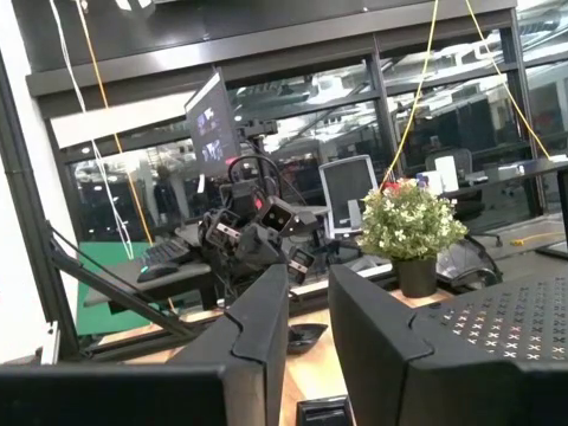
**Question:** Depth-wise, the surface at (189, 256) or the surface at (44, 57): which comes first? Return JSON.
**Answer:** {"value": "surface at (189, 256)"}

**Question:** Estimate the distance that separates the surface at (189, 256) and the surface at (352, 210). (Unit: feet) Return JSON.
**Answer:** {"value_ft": 7.8}

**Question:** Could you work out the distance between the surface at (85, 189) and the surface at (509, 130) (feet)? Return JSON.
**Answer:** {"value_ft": 13.8}

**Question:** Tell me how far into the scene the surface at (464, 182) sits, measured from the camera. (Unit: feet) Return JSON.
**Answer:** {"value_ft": 8.5}

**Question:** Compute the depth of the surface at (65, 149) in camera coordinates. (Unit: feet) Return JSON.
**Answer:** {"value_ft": 11.0}

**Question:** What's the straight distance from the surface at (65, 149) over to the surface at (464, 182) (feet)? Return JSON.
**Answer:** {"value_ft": 10.7}

